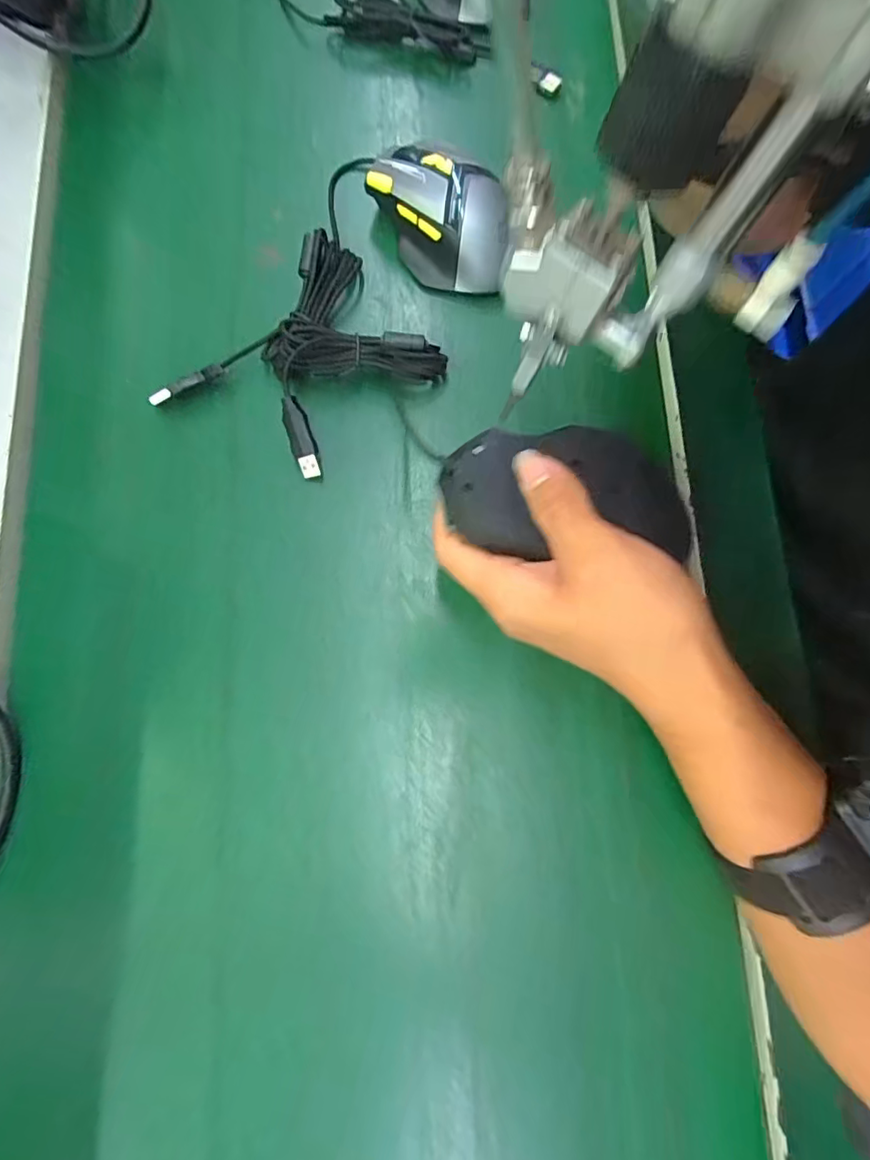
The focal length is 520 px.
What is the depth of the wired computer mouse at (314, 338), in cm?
33.3
